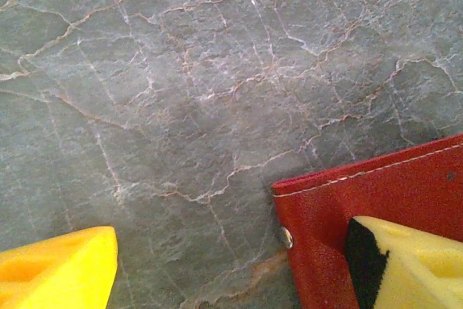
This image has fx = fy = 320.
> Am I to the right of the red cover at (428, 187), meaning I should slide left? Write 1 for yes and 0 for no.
0
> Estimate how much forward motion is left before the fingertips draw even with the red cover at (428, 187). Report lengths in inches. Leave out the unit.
0.5
